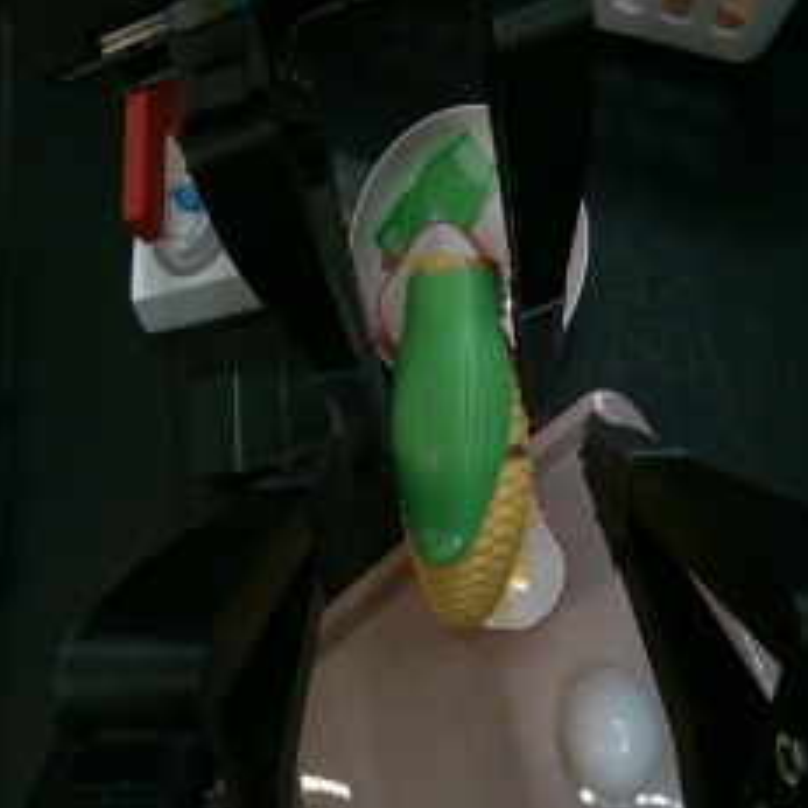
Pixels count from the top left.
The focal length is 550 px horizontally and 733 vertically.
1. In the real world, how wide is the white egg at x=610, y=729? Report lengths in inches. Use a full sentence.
To grasp the white egg at x=610, y=729, the gripper must open about 1.4 in.
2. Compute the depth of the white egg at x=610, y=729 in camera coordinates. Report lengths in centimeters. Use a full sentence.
The depth of the white egg at x=610, y=729 is 21.3 cm.
